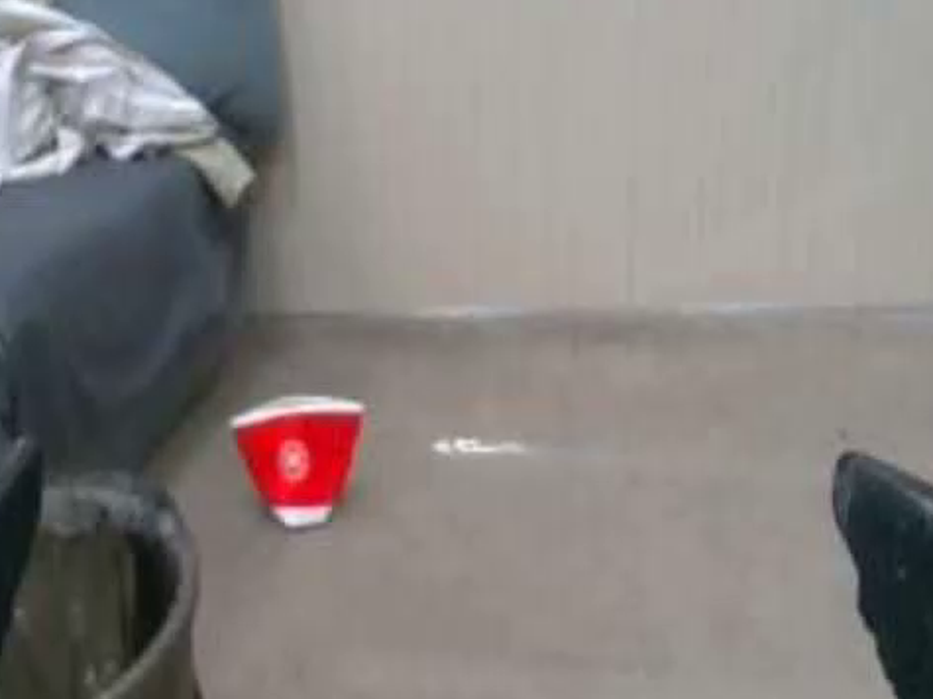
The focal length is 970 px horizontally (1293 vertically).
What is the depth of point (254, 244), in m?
1.668
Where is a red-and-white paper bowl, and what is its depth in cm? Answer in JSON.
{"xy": [295, 442], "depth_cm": 111.0}
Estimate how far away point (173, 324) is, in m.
1.247
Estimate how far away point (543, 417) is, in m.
1.299
